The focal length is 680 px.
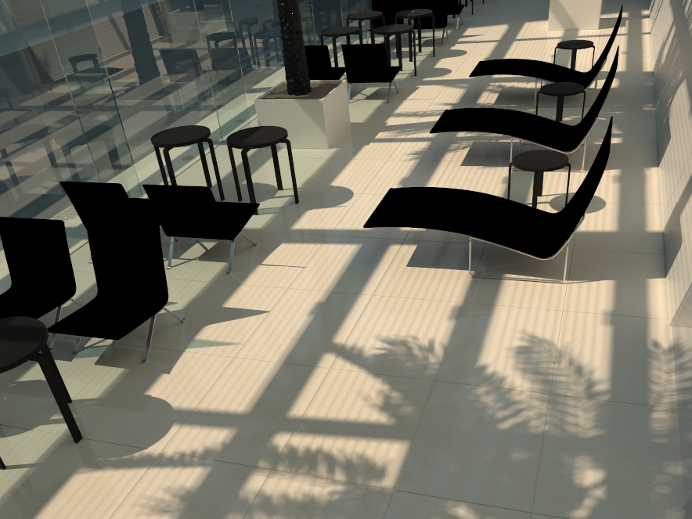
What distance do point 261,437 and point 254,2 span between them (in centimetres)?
856

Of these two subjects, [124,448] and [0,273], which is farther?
[0,273]

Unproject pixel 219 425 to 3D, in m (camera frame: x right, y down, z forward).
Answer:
(-0.89, 1.15, 4.70)

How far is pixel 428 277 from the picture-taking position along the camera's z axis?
6.32m

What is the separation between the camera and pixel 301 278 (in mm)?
6550

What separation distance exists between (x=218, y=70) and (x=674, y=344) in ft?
24.0

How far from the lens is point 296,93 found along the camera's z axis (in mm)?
10045

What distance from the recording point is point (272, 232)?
7562 mm

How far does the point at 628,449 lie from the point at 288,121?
23.0 feet

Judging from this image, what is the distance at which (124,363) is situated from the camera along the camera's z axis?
18.1 feet

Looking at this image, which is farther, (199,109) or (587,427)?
(199,109)

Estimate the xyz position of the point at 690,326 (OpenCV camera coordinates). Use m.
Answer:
(2.65, 0.50, 5.20)

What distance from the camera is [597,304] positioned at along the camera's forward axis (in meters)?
5.64

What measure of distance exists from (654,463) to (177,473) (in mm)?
3006

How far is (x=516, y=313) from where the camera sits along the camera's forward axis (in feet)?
18.5

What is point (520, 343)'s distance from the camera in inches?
206

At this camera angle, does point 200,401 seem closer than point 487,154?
Yes

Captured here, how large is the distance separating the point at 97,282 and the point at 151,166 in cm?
319

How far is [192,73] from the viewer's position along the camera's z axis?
32.1ft

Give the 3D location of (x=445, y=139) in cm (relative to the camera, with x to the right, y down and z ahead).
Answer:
(135, -159, 973)

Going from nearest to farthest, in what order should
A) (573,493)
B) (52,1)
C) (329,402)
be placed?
(573,493) → (329,402) → (52,1)

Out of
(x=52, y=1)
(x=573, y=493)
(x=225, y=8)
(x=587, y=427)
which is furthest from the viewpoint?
(x=225, y=8)

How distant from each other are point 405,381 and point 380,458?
83cm
